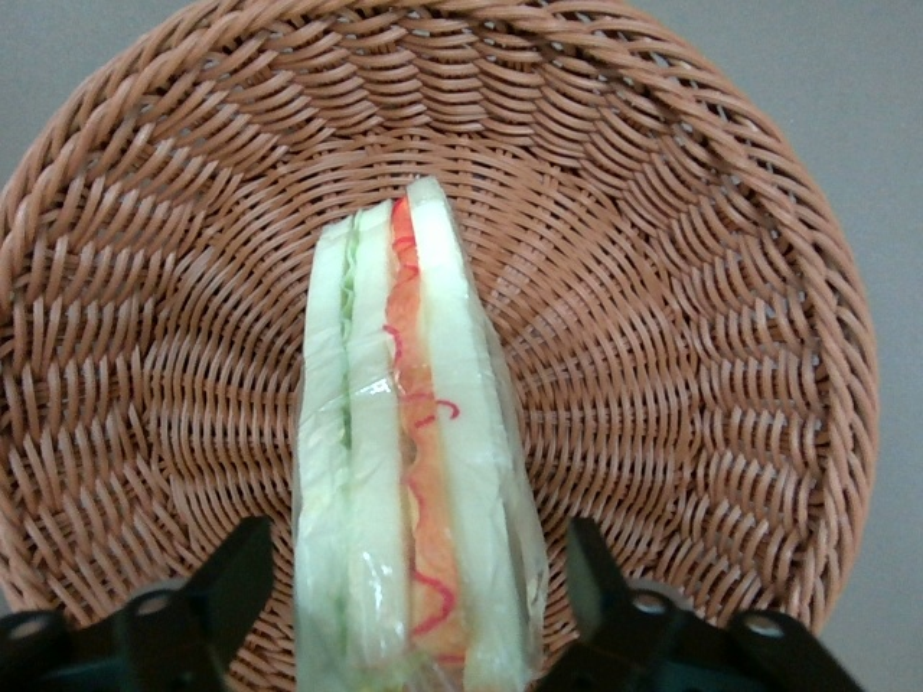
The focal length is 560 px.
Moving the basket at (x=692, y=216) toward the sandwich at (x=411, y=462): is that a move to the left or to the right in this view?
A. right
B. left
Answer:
B.
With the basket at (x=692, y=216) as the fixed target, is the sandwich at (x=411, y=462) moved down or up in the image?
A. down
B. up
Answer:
B.
